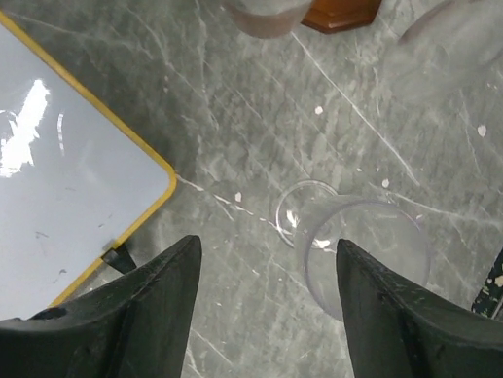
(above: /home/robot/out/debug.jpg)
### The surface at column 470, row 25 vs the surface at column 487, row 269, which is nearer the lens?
The surface at column 470, row 25

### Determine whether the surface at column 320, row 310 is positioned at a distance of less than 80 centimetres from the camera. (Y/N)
Y

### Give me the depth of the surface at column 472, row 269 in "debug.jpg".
36.0 centimetres

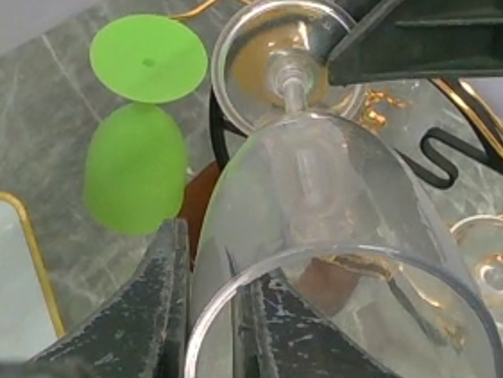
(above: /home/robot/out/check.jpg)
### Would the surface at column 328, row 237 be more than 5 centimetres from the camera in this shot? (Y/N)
Y

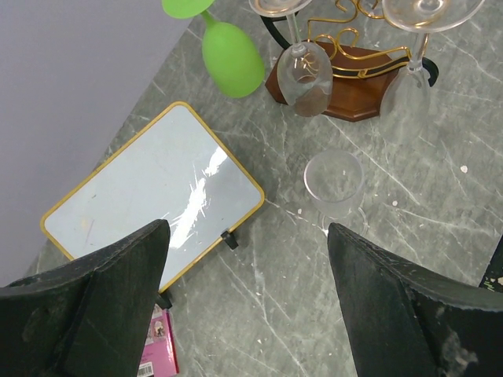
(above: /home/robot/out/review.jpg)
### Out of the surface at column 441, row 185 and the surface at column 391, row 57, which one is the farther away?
The surface at column 391, row 57

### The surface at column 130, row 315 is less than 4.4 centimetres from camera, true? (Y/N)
N

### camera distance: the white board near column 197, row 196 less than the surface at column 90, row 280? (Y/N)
N

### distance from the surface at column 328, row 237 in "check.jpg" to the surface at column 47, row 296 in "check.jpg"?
44.1 centimetres

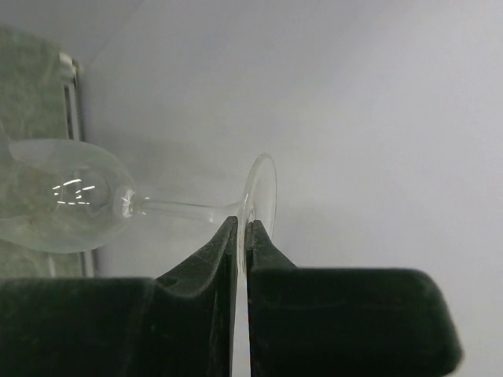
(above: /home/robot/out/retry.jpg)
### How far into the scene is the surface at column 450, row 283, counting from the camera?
23.4 centimetres

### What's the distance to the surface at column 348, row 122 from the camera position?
28.5 centimetres

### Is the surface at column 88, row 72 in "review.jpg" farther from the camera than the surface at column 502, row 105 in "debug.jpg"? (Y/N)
Y

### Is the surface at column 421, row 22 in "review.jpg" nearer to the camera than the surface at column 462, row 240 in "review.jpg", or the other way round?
The surface at column 421, row 22 in "review.jpg"

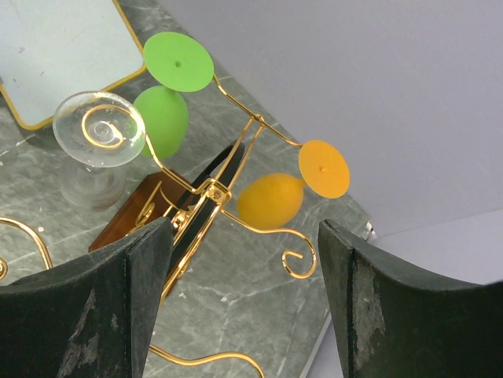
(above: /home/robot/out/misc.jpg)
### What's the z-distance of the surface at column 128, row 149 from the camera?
26.0 centimetres

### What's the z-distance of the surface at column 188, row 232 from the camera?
24.6 centimetres

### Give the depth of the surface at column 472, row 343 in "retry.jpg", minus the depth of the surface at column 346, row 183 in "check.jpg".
7.9 centimetres

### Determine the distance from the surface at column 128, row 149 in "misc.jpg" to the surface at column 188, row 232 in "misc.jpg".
8.8 centimetres

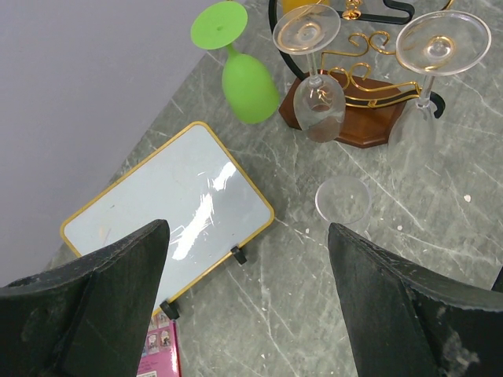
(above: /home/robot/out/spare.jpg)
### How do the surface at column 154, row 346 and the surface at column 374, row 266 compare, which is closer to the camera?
The surface at column 374, row 266

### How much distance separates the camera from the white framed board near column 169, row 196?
50.4 centimetres

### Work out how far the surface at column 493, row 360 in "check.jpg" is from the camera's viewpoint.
12.4 centimetres

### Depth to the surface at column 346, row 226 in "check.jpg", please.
12.8 centimetres

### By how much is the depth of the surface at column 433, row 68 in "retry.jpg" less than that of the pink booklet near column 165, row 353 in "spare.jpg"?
25.9 centimetres

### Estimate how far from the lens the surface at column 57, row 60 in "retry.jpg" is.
56.5 centimetres

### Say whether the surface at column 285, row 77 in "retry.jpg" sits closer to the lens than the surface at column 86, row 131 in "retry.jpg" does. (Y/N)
Y

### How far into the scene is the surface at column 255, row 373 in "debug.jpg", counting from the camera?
36.9 centimetres

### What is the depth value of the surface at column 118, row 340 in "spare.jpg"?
9.7 centimetres

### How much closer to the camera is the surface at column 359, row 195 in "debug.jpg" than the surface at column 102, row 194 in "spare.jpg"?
13.8 centimetres

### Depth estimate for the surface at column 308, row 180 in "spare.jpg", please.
54.7 centimetres

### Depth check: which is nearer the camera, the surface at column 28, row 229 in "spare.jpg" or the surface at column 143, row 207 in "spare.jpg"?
The surface at column 143, row 207 in "spare.jpg"

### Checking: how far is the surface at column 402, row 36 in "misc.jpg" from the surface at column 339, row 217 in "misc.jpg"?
39.2 centimetres

